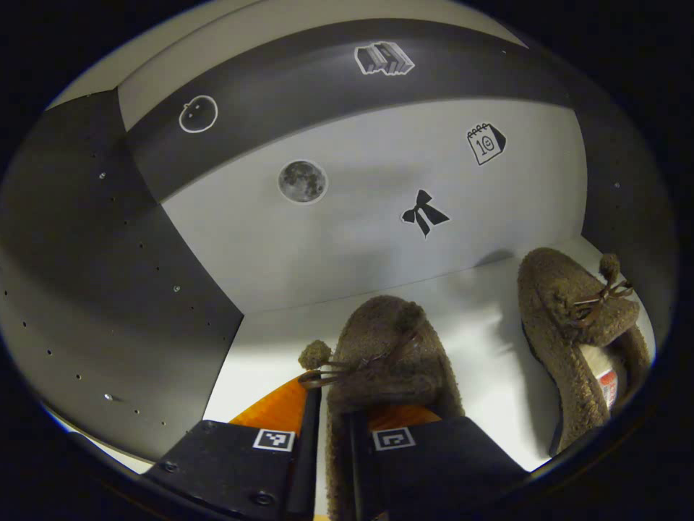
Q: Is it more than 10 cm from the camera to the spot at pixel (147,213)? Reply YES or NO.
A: YES.
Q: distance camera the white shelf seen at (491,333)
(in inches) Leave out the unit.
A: 6.6
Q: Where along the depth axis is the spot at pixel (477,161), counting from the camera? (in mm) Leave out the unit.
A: 169
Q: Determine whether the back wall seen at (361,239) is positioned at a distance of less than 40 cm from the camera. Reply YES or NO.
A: YES.
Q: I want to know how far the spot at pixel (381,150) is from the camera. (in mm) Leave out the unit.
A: 170
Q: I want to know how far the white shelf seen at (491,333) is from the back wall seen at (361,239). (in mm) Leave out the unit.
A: 160
